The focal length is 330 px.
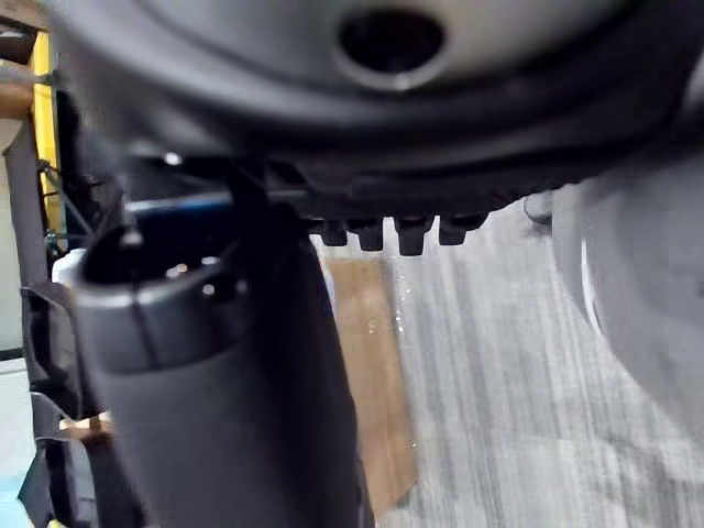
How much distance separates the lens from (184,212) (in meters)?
0.054

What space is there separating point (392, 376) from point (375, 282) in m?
0.236

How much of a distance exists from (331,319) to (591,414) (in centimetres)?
70.2

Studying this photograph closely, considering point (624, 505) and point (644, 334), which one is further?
point (624, 505)

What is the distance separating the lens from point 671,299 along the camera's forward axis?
0.290ft

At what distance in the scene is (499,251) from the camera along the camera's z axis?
0.642 meters

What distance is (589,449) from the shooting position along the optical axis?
59.8 cm

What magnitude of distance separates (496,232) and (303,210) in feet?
2.131

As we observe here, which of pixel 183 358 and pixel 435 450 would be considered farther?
pixel 435 450

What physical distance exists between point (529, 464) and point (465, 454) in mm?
135

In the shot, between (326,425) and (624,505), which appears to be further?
(624,505)

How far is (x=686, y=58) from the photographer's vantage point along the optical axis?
45 mm

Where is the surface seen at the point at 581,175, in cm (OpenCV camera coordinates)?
(3.6, -1.5, 5.3)

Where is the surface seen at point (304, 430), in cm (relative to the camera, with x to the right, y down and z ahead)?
(-1.1, 3.4, 6.9)

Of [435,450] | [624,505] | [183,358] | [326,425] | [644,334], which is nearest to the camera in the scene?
[183,358]

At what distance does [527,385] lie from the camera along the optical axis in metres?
0.642

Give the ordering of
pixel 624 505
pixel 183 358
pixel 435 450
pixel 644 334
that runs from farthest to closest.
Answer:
pixel 435 450 > pixel 624 505 > pixel 644 334 > pixel 183 358

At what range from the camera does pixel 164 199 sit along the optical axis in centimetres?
5.3

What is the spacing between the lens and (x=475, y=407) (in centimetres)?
71.1

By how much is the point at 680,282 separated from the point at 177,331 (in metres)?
0.114

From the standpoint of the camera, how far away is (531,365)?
63.0 cm

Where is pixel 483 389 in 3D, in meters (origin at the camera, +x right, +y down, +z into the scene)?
(0.260, 0.252, 0.694)
